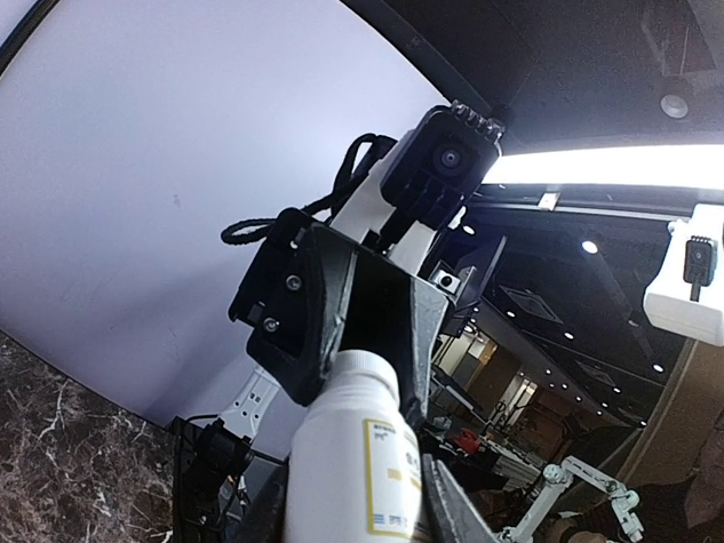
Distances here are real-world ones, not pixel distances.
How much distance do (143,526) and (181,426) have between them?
0.322 meters

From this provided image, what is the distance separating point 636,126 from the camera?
2299mm

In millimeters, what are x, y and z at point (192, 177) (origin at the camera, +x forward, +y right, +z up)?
(674, -316, 176)

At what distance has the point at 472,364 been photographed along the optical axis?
17.781 feet

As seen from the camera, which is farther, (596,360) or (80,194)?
(596,360)

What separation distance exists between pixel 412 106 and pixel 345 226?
0.720 meters

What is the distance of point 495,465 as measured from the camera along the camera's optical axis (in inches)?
145.61

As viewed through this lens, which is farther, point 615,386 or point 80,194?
point 615,386

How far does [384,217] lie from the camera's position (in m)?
0.185

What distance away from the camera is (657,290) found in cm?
34.6

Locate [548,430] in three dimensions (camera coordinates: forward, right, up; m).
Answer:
(4.924, 2.706, -2.284)

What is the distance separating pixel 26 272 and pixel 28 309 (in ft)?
0.241

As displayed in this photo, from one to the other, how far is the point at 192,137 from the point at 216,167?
7.5 centimetres

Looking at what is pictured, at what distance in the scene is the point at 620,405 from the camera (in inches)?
209.65

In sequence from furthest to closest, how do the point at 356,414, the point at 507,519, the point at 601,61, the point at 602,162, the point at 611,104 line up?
the point at 507,519
the point at 611,104
the point at 601,61
the point at 602,162
the point at 356,414

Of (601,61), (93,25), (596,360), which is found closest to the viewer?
(93,25)

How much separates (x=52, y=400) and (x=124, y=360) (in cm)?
20.2

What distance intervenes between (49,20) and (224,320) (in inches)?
29.12

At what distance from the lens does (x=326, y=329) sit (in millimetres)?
117

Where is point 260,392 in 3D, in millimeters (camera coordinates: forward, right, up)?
(537, -147, -175)

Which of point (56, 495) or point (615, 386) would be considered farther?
point (615, 386)

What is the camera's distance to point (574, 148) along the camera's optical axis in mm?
549

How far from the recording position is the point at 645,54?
5.817 ft
